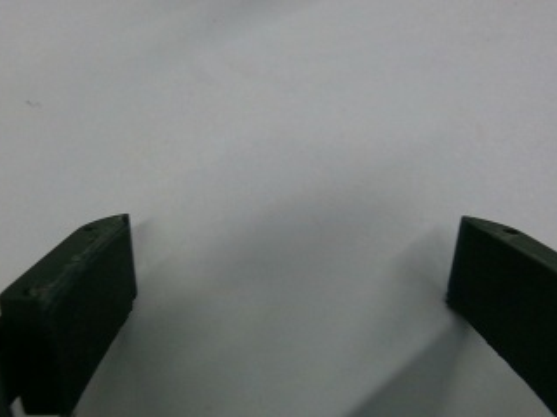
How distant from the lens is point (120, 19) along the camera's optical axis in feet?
0.52

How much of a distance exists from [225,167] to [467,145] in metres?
0.08

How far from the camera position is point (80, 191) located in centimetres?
11.7

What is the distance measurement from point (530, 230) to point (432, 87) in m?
0.06

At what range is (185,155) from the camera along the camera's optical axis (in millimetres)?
125

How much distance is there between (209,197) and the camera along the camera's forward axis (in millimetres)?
118

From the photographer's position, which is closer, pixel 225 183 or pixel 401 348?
pixel 401 348

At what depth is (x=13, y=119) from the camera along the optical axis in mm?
130

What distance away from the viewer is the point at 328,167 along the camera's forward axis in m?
0.12

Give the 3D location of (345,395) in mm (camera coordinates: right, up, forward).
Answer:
(16, -46, 94)

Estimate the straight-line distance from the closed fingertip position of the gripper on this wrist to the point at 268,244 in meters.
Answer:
0.009

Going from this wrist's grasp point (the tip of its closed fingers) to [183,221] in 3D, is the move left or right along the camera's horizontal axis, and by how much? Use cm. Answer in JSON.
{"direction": "left", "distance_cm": 3.3}

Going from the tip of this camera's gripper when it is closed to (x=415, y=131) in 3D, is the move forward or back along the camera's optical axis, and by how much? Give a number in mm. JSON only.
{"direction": "forward", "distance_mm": 20}

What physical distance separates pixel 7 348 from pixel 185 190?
0.07m

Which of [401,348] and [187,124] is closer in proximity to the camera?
[401,348]

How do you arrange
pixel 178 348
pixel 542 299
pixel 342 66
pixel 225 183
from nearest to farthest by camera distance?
pixel 542 299 < pixel 178 348 < pixel 225 183 < pixel 342 66

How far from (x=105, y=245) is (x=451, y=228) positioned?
3.80 inches

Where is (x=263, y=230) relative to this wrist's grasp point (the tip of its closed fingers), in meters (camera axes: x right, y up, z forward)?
(-0.009, 0.000, 0.000)

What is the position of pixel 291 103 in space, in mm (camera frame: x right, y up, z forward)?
(5, 38, 137)

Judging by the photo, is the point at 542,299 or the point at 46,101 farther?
the point at 46,101

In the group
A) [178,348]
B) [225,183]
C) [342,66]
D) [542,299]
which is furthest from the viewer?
[342,66]

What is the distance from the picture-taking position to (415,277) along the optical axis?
0.356 ft

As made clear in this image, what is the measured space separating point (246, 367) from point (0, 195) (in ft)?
0.31

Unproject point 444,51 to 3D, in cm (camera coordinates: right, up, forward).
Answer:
(6.6, 6.3, 15.2)

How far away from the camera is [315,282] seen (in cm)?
10.7

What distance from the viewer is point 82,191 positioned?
0.12 metres

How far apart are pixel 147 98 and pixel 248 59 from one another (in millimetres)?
42
